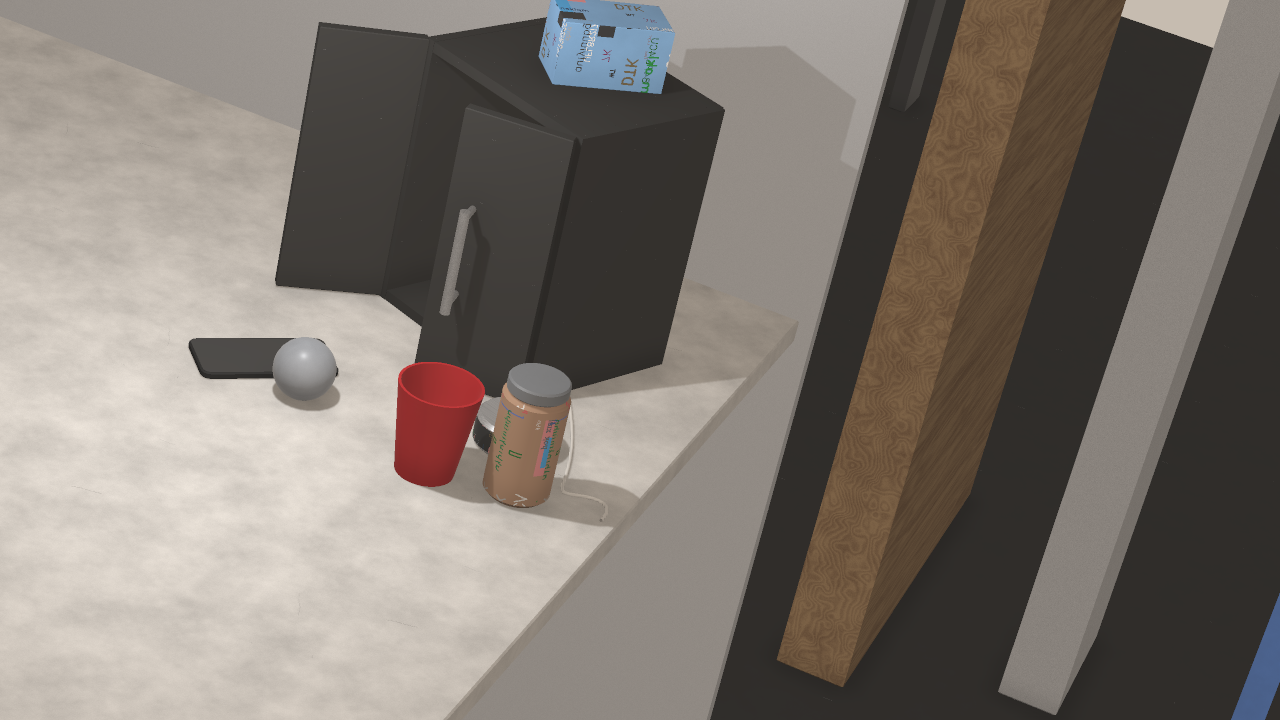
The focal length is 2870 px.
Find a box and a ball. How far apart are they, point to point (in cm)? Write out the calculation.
Box: at (606, 45), depth ≈ 305.5 cm
Ball: at (304, 368), depth ≈ 297.7 cm
Gap across the image ≈ 46.4 cm
Depth gap = 305.5 - 297.7 = 7.8 cm
Total distance = √(gap across the image² + depth gap²) = √(46.4² + 7.8²) = 47.1 cm
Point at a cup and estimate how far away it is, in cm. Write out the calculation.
Pixel: (434, 420)
Edge pixels: (436, 486), (442, 363)
Size in the image = √((442 - 436)² + (486 - 363)²) = 123 px
Physical size ≈ 12.6 cm
Distance = focal length · physical size / size in the image = 2870 · 12.6 / 123 = 294.0 cm
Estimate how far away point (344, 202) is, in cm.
318.0
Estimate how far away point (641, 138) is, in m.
3.025
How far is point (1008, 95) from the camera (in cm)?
397.1
